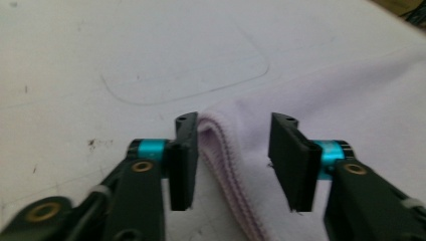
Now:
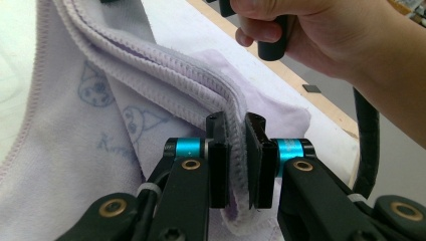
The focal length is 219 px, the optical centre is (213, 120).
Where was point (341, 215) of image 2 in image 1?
on the gripper
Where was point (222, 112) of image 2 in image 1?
on the gripper
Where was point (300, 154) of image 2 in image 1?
on the gripper
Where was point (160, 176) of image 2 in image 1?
on the gripper
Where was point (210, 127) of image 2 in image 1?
on the gripper
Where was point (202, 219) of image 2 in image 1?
on the gripper
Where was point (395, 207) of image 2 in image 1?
on the gripper
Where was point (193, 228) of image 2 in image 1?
on the gripper
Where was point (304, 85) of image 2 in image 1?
out of view
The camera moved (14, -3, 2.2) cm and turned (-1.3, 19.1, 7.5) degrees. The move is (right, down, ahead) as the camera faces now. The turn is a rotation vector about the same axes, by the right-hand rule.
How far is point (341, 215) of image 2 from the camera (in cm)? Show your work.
Match in image 1: it moves with the camera, so can't triangulate
Depth by eye ≈ 5.1 cm
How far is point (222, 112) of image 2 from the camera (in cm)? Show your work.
Match in image 1: it moves with the camera, so can't triangulate
Depth by eye ≈ 9.6 cm
